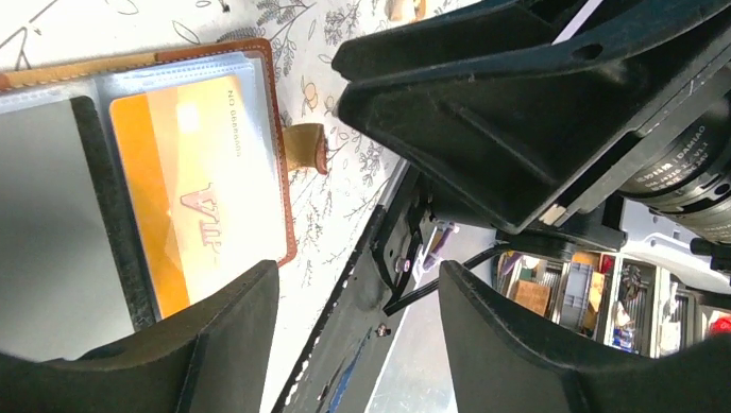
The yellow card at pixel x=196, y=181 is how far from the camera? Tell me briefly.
Maybe 6.2 inches.

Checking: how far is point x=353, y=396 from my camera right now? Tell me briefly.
Around 13.3 inches.

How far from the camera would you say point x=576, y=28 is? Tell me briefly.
About 7.4 inches from the camera.

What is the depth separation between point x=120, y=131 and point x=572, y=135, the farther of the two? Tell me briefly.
About 1.1 inches further away.

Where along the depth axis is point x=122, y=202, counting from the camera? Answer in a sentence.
I'd estimate 5.3 inches.

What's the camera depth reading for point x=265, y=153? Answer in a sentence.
It's roughly 7.4 inches from the lens.

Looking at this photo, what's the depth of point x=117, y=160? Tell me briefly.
5.1 inches from the camera.

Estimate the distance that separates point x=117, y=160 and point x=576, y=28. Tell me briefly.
Around 7.0 inches.

